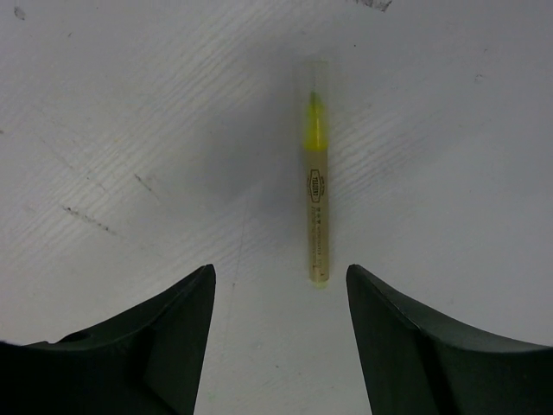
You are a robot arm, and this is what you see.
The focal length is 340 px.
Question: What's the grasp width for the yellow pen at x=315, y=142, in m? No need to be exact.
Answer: about 0.01 metres

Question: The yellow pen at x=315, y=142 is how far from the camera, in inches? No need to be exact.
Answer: about 7 inches

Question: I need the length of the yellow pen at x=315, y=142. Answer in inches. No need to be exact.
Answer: about 5 inches

